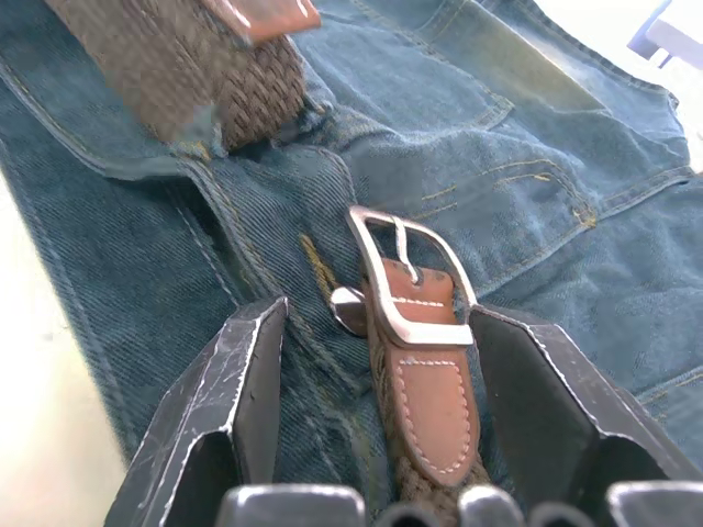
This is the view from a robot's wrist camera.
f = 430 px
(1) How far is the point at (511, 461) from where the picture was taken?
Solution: The point at (511, 461) sits about 0.079 metres away.
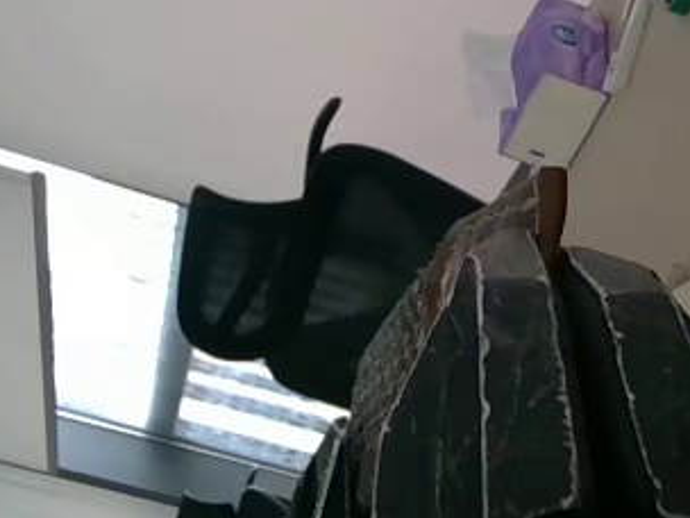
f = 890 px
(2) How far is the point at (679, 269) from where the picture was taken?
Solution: The point at (679, 269) sits about 0.434 metres away.
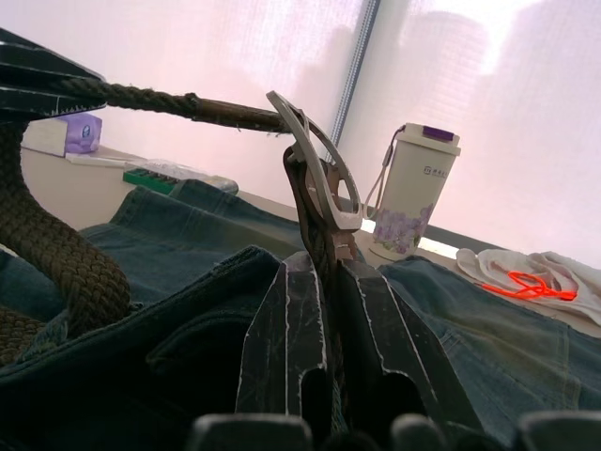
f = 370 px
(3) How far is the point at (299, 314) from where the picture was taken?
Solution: The point at (299, 314) sits about 0.068 metres away.
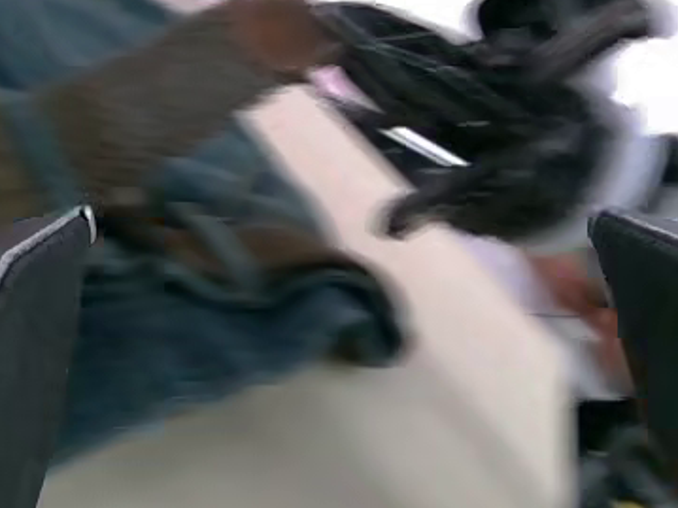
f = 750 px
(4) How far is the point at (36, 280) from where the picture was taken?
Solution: The point at (36, 280) sits about 0.078 metres away.
